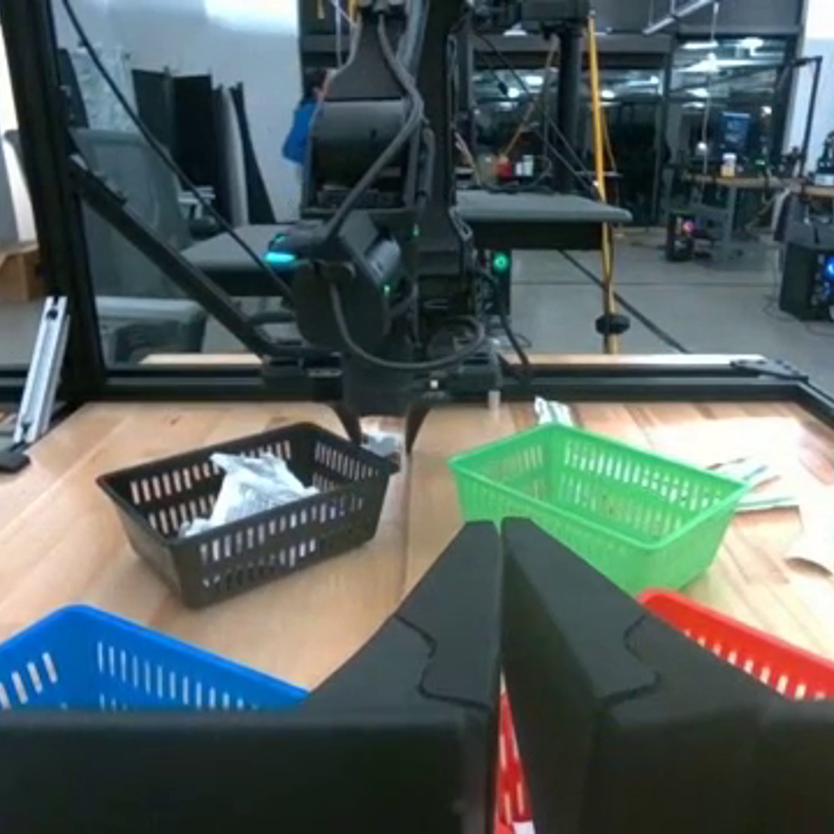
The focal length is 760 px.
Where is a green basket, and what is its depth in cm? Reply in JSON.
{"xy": [631, 506], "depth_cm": 50.8}
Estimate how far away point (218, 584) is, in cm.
42.4
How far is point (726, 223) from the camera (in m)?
4.20
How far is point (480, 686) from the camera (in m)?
0.06
